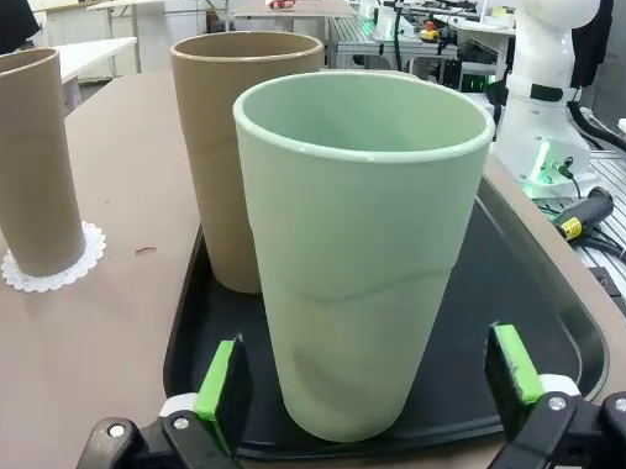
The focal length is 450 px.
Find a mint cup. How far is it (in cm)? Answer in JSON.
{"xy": [361, 259], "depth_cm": 12.9}
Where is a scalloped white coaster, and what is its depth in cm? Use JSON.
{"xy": [56, 283], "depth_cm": 27.4}
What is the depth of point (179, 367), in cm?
21.8
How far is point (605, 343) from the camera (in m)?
0.235
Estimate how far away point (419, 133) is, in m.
0.179
